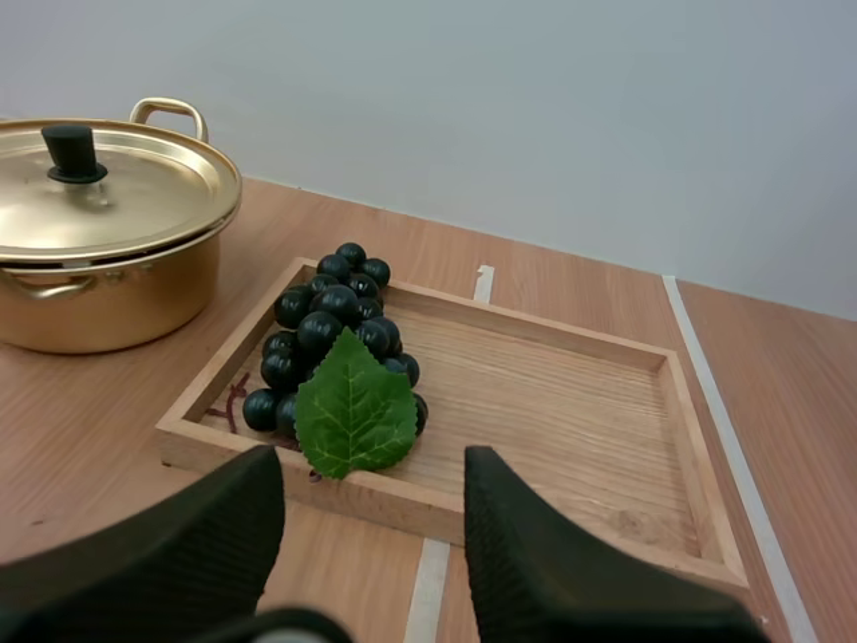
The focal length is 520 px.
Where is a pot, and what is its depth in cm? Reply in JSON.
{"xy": [109, 256], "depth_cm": 23.8}
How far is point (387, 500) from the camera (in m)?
0.224
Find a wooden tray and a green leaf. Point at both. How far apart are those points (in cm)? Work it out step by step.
Wooden tray: at (563, 403), depth ≈ 30.5 cm
Green leaf: at (351, 406), depth ≈ 22.1 cm
Offset across the image ≈ 11.2 cm
Depth offset = 30.5 - 22.1 = 8.4 cm
Distance = sqrt(offset across the image^2 + depth offset^2) = sqrt(11.2^2 + 8.4^2) = 14.0 cm
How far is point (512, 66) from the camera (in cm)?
39.6
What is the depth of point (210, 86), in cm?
44.6
